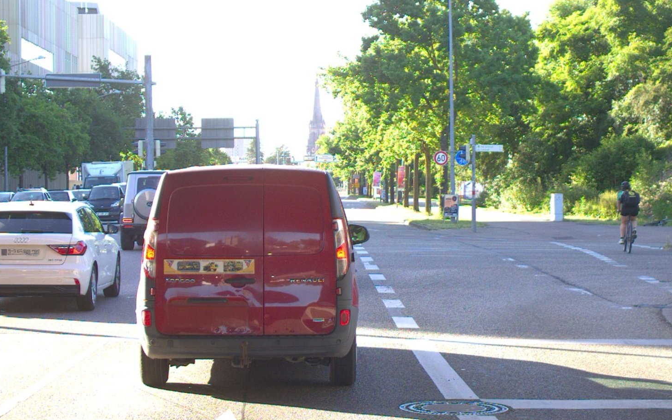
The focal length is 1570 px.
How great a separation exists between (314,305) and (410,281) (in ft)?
48.2

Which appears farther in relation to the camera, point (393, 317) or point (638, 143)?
point (638, 143)

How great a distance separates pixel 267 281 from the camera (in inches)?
466

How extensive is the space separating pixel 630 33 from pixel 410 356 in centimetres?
6665

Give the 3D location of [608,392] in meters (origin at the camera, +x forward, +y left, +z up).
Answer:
(12.41, -2.15, -1.43)

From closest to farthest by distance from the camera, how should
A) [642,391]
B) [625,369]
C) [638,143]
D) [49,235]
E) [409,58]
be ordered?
[642,391] → [625,369] → [49,235] → [409,58] → [638,143]

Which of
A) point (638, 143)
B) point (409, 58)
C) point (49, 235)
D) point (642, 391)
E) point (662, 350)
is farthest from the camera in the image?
point (638, 143)

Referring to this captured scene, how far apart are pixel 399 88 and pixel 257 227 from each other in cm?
6009

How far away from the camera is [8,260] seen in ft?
64.0

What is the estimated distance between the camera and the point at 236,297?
38.9 ft

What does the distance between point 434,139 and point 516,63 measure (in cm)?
1382

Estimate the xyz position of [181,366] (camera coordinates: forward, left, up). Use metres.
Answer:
(12.36, 1.22, -1.23)

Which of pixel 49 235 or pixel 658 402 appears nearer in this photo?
pixel 658 402

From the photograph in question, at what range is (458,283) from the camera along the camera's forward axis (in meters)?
26.1

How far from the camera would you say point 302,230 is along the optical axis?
11.9m

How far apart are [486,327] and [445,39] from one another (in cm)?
4939

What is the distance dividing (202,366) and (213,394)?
0.35m

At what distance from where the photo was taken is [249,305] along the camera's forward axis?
1185cm

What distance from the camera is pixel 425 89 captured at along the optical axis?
220ft

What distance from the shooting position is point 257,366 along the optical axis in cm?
1175

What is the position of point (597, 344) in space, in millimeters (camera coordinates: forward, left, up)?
(16367, -2713, -1385)

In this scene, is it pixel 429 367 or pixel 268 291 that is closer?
pixel 268 291

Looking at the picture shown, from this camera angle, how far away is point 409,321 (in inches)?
754
